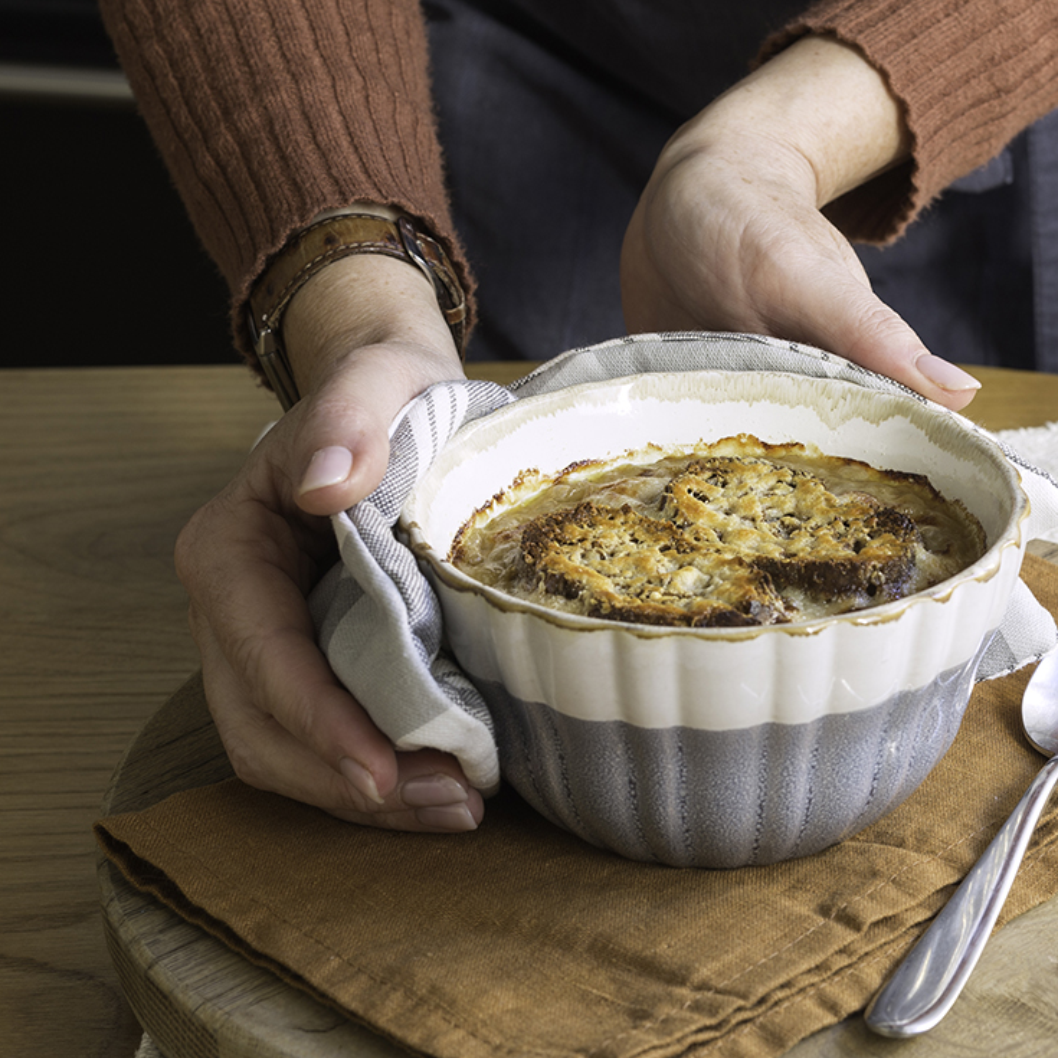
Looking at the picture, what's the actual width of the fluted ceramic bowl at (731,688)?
120 millimeters
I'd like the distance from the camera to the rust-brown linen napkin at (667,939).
472 millimeters
